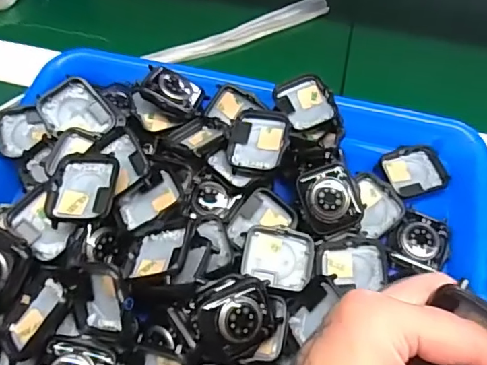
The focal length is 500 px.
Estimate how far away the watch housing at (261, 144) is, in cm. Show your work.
Edge pixels: (257, 109), (257, 172)
Real size ≈ 4.2 cm
Size in pixels = 172 - 109 = 63 px
Depth = focal length · real size / size in pixels = 500 · 4.2 / 63 = 33.3 cm
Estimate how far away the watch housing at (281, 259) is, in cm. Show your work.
Edge pixels: (241, 258), (314, 258)
Real size ≈ 4.5 cm
Size in pixels = 314 - 241 = 73 px
Depth = focal length · real size / size in pixels = 500 · 4.5 / 73 = 30.8 cm
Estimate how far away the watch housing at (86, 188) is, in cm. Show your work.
Edge pixels: (48, 188), (115, 188)
Real size ≈ 3.9 cm
Size in pixels = 115 - 48 = 67 px
Depth = focal length · real size / size in pixels = 500 · 3.9 / 67 = 29.1 cm
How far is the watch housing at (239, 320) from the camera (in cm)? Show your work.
Edge pixels: (234, 278), (234, 363)
Real size ≈ 4.7 cm
Size in pixels = 363 - 278 = 85 px
Depth = focal length · real size / size in pixels = 500 · 4.7 / 85 = 27.6 cm
